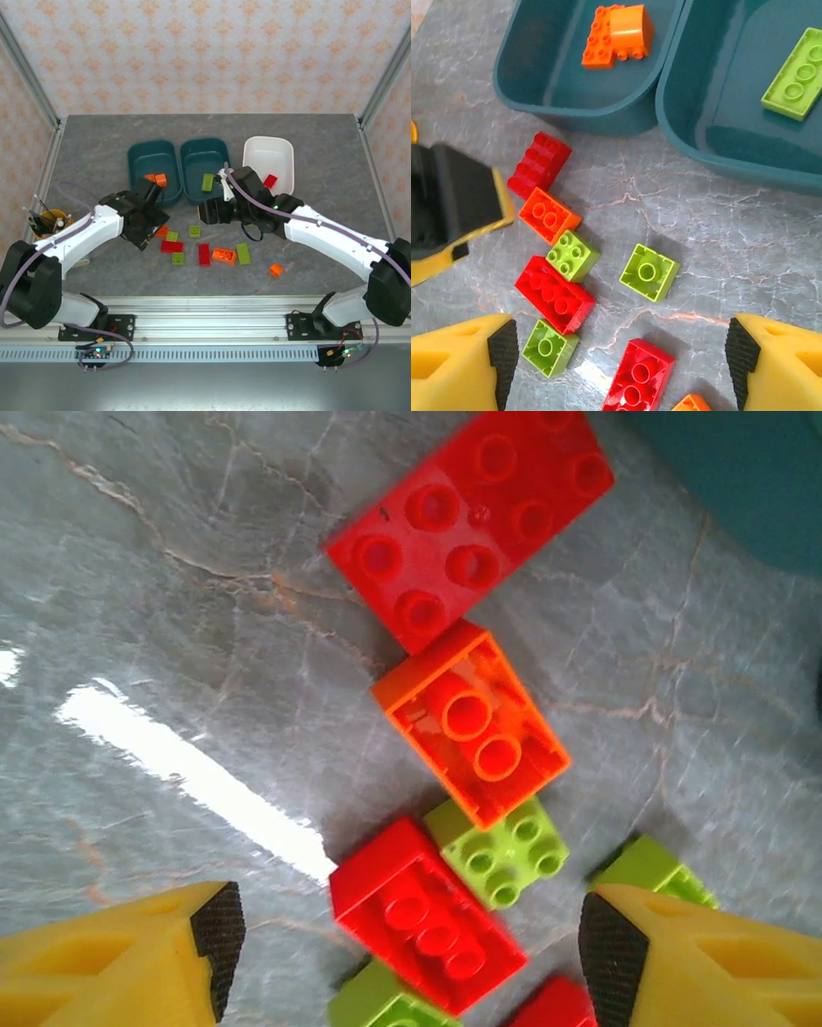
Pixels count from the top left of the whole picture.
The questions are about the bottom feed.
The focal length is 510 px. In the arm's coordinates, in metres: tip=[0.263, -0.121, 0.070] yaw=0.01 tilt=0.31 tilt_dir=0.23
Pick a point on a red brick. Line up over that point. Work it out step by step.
Red brick: at (469, 519)
Going straight down, the gripper lands at: (349, 764)
Offset right in the image ≈ 0.028 m
Offset up in the image ≈ 0.067 m
Image right, in the arm's axes = (cos(yaw), sin(yaw)) = (cos(0.01), sin(0.01)) = (1.000, 0.010)
Image up, in the arm's axes = (-sin(yaw), cos(yaw)) = (-0.010, 1.000)
Move = offset right × image right + offset up × image up = 0.028 × (1.000, 0.010) + 0.067 × (-0.010, 1.000) = (0.027, 0.067) m
Target = tip + move = (0.263, -0.121) + (0.027, 0.067) = (0.290, -0.054) m
Length of the move = √(0.027² + 0.067²) = 0.072 m
Lined up to begin with (within 0.02 m)? 0.072 ≥ 0.02, so no
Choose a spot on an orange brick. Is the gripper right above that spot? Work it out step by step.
Orange brick: at (469, 725)
Going straight down, the gripper lands at: (349, 764)
Offset right in the image ≈ 0.028 m
Offset up in the image ≈ 0.017 m
Image right, in the arm's axes = (cos(yaw), sin(yaw)) = (cos(0.01), sin(0.01)) = (1.000, 0.010)
Image up, in the arm's axes = (-sin(yaw), cos(yaw)) = (-0.010, 1.000)
Move = offset right × image right + offset up × image up = 0.028 × (1.000, 0.010) + 0.017 × (-0.010, 1.000) = (0.028, 0.017) m
Target = tip + move = (0.263, -0.121) + (0.028, 0.017) = (0.291, -0.104) m
Length of the move = √(0.028² + 0.017²) = 0.033 m
Lined up (within 0.02 m)? 0.033 ≥ 0.02, so no
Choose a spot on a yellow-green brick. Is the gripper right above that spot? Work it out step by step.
Yellow-green brick: at (504, 851)
Going straight down, the gripper lands at: (349, 764)
Offset right in the image ≈ 0.041 m
Offset up in the image ≈ -0.025 m
Image right, in the arm's axes = (cos(yaw), sin(yaw)) = (cos(0.01), sin(0.01)) = (1.000, 0.010)
Image up, in the arm's axes = (-sin(yaw), cos(yaw)) = (-0.010, 1.000)
Move = offset right × image right + offset up × image up = 0.041 × (1.000, 0.010) + (-0.025) × (-0.010, 1.000) = (0.041, -0.025) m
Target = tip + move = (0.263, -0.121) + (0.041, -0.025) = (0.304, -0.146) m
Length of the move = √(0.041² + (-0.025)²) = 0.048 m
Lined up (within 0.02 m)? 0.048 ≥ 0.02, so no
